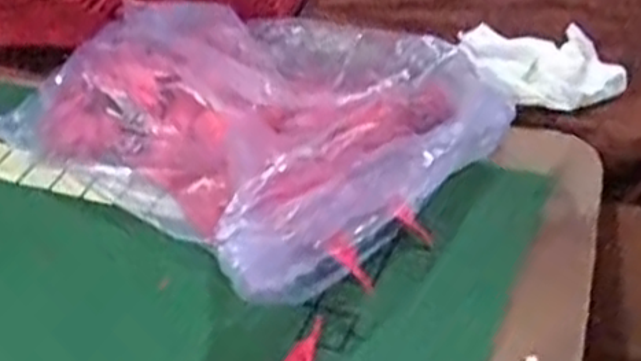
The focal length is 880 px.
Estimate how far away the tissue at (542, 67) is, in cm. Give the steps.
Opposite edges: (476, 67), (624, 67)
Physical span: about 11.8 cm
Span in the image = 624 - 476 = 148 px
Distance from the camera = focal length * physical span / span in the image = 880 * 11.8 / 148 = 70.2 cm
